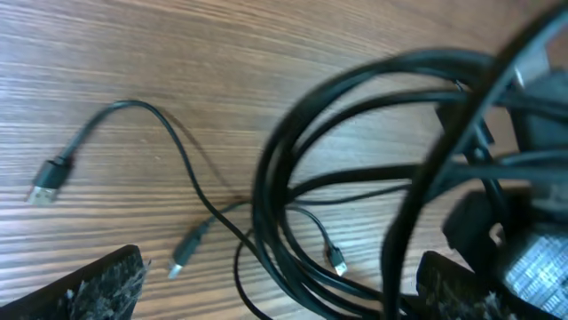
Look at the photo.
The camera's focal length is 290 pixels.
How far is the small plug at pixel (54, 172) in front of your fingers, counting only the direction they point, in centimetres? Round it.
Roughly 8 centimetres.

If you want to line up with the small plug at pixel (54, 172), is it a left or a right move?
Left, I think.

